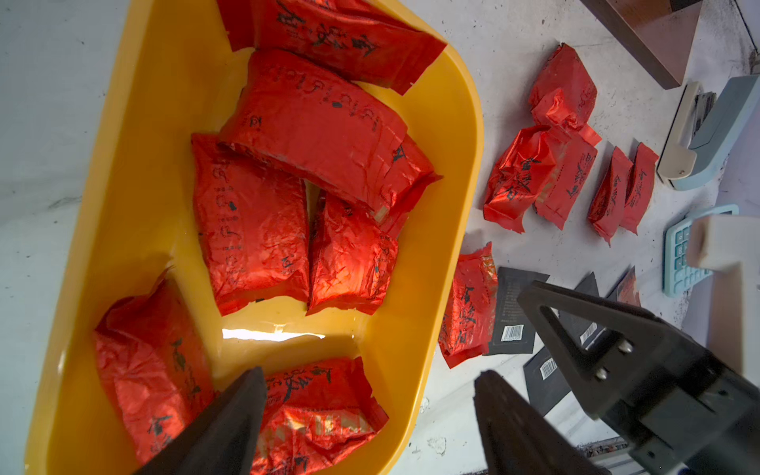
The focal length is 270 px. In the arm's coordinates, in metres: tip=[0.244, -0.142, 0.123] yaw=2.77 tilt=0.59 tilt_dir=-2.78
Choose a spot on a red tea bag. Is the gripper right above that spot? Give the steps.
Red tea bag: pixel (154, 373)
Spot straight below the gripper: (313, 306)
Offset right in the image ~ -0.073 m
Offset up in the image ~ -0.002 m
Image right, in the arm's axes = (cos(yaw), sin(yaw)) = (cos(2.77), sin(2.77)) = (-0.932, 0.363)
Image up, in the arm's axes = (-sin(yaw), cos(yaw)) = (-0.363, -0.932)
Move = offset right * image right + offset up * image up = -0.073 * (-0.932, 0.363) + (-0.002) * (-0.363, -0.932) = (0.069, -0.025) m
Goal = tip + move = (0.244, -0.142) + (0.069, -0.025) = (0.313, -0.167) m
Length of the move = sqrt(0.069**2 + (-0.025)**2) = 0.073 m
Lined up (within 0.02 m)? 0.073 >= 0.02, so no
